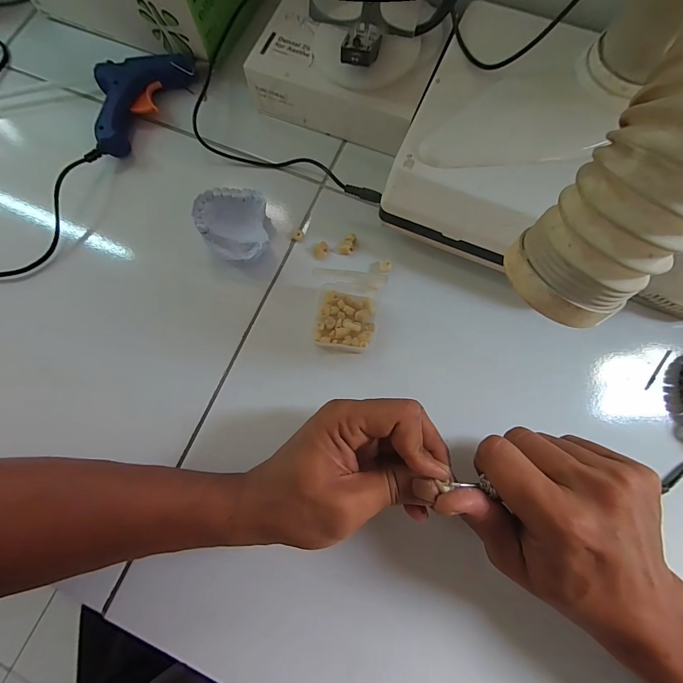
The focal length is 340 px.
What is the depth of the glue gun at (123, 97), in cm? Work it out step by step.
Edges: (127, 58), (127, 156)
Actual span ≈ 9.8 cm
Span in pixels = 156 − 58 = 98 px
Distance = focal length × actual span / span in pixels = 340 × 9.8 / 98 = 34.0 cm
